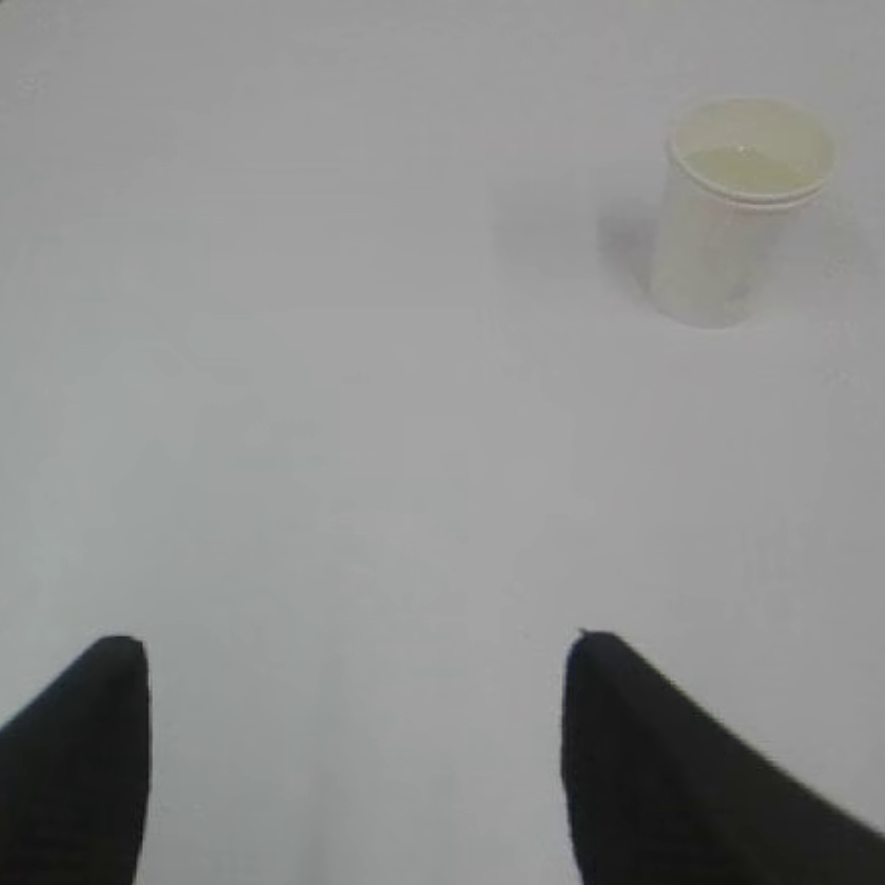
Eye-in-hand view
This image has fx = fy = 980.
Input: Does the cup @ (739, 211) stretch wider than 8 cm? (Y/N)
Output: N.
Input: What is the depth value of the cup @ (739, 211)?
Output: 42.4 cm.
